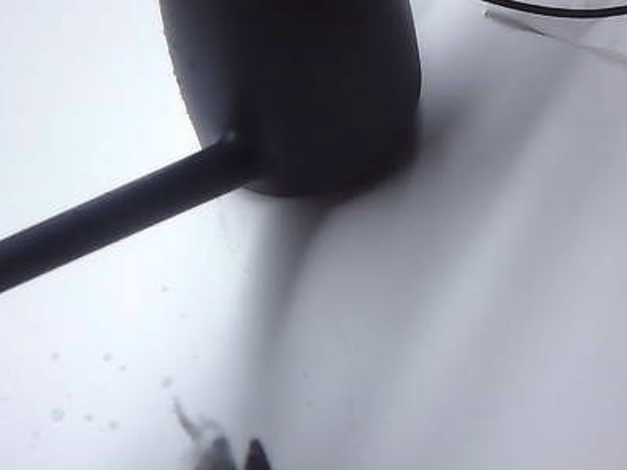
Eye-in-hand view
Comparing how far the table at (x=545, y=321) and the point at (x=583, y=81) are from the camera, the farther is the point at (x=583, y=81).
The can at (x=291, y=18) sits 31.2 cm from the camera.
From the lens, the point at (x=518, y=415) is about 34.8 cm away.
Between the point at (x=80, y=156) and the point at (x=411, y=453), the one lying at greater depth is the point at (x=80, y=156).
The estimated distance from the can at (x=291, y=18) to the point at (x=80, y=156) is 19.6 cm.
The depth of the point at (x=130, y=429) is 36.5 cm.
